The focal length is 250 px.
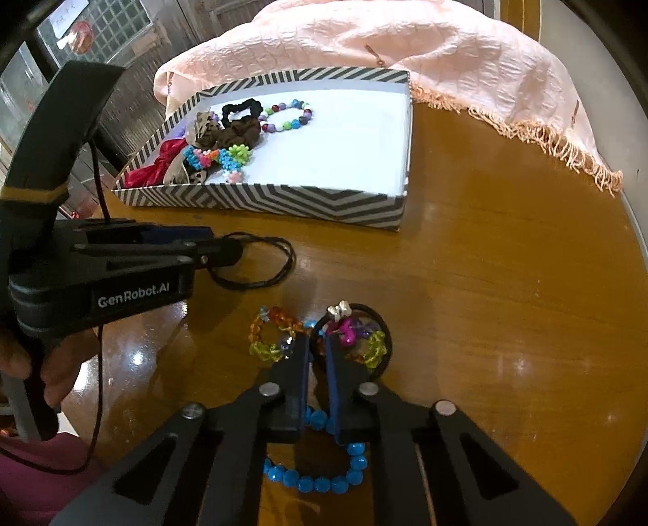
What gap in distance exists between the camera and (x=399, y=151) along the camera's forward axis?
192mm

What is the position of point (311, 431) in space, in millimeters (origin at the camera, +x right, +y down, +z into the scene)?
(-1, 86, 119)

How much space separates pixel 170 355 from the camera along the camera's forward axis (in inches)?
6.11

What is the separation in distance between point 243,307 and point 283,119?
0.736 ft

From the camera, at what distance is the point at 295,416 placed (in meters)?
0.070

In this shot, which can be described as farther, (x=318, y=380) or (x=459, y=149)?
(x=459, y=149)

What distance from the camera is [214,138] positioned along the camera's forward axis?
9.28 inches

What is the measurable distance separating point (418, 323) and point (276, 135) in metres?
0.229

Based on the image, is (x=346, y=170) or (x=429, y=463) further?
(x=346, y=170)

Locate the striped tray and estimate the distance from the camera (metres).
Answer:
[284, 198], 0.162 metres

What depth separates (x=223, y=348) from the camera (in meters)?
0.150

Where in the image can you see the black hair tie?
(280, 259)

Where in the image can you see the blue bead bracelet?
(318, 482)

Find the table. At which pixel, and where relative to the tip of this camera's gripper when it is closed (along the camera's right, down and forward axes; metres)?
[506,259], offset (0.136, -0.049, 0.007)

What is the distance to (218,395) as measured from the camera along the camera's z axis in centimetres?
13.7

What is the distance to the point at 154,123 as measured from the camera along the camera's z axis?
749 millimetres

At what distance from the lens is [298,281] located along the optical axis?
160 mm

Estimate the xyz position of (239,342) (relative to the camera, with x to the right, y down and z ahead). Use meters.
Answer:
(-0.047, 0.042, 0.150)

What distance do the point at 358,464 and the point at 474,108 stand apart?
37.7 centimetres

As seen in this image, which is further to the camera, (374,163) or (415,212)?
(374,163)

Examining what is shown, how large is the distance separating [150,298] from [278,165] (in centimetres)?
17.2
